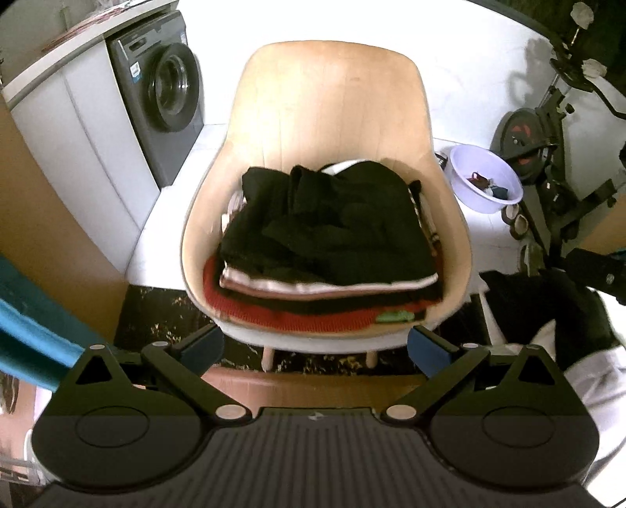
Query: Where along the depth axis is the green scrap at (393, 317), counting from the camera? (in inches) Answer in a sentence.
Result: The green scrap at (393, 317) lies at roughly 22.3 inches from the camera.
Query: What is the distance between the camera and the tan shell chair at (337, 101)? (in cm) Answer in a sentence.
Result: From where the picture was taken, the tan shell chair at (337, 101) is about 59.8 centimeters away.
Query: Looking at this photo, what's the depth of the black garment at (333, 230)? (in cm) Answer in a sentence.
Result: The depth of the black garment at (333, 230) is 50.9 centimeters.
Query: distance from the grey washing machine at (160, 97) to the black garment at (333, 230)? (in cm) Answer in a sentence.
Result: The real-world distance between the grey washing machine at (160, 97) and the black garment at (333, 230) is approximately 126.1 centimeters.
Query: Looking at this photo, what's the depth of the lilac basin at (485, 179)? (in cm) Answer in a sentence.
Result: The distance from the camera to the lilac basin at (485, 179) is 152.7 centimeters.
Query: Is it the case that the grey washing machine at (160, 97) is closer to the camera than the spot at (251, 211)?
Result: no
